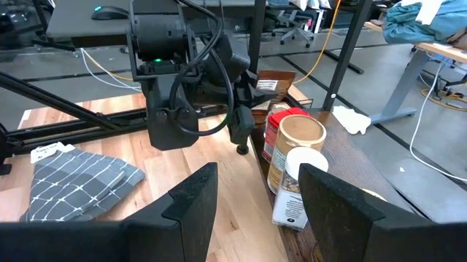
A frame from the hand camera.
[request] How far forward, along the gripper's axis, is the white-lidded jar at (289, 215) from the tips of the jaws?
[reply] About 146 millimetres
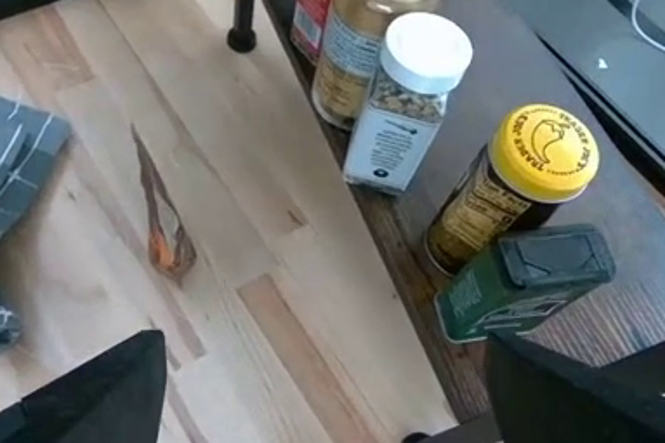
[request] How far forward, along the gripper's axis, is the green tin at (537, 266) from the tips of the jaws?
[reply] About 147 millimetres
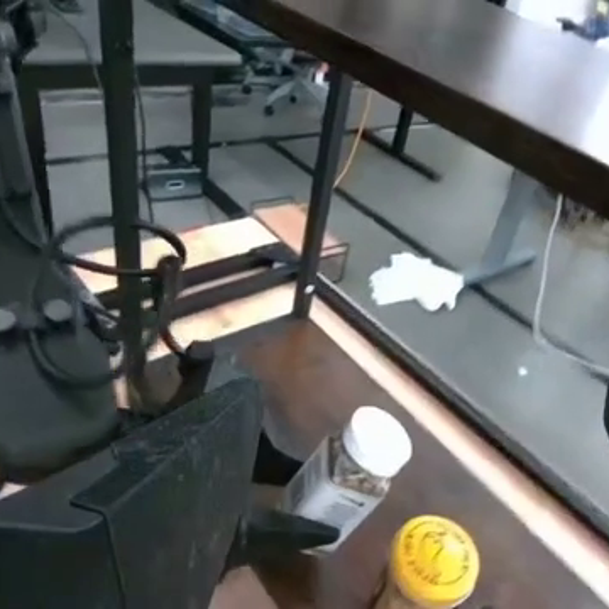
[request] How far forward, along the gripper's axis, is the silver-lidded spice jar at (337, 488) from the tips of the jaws?
[reply] About 171 millimetres
